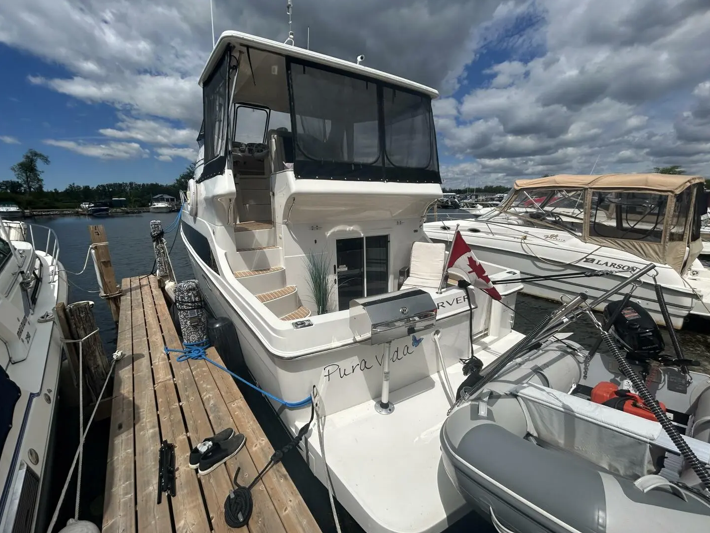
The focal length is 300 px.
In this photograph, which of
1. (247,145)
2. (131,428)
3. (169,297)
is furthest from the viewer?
(169,297)

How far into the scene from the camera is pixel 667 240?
6.40 meters

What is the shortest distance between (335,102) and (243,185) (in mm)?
2601

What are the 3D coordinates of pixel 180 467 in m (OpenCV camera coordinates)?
(-1.28, 1.47, 2.24)

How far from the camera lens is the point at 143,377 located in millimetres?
3324

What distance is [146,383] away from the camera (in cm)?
322

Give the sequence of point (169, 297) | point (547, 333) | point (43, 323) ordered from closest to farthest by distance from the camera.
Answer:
point (547, 333) → point (43, 323) → point (169, 297)

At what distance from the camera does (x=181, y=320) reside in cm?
389

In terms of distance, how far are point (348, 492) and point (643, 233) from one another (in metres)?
8.47

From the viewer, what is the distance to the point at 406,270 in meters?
4.64

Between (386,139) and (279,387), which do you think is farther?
(386,139)

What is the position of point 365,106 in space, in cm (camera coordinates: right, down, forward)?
(14, -206, 390)

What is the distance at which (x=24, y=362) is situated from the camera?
2634 mm

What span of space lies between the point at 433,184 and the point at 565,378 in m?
2.87

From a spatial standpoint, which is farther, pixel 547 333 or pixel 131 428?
pixel 131 428

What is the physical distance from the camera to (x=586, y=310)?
2.19 metres

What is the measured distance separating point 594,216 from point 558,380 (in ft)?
20.6

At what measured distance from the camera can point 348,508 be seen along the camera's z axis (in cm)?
204

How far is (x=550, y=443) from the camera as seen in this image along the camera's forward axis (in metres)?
2.19

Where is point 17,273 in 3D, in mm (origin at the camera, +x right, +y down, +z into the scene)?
(-4093, 82, 3690)

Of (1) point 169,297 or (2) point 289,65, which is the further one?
(1) point 169,297

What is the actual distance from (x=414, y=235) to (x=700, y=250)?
7.50m

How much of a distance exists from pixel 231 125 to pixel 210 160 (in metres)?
0.90
